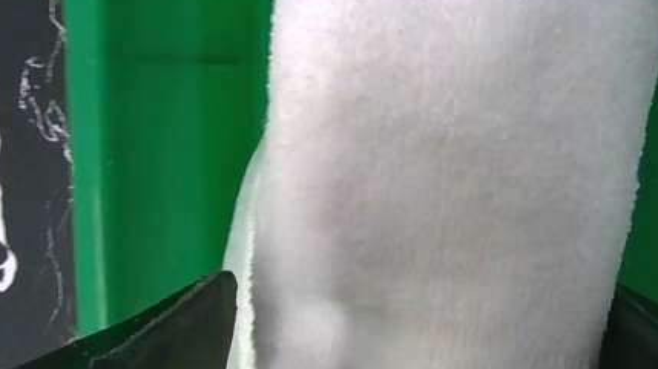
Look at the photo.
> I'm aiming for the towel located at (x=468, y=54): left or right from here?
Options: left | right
right
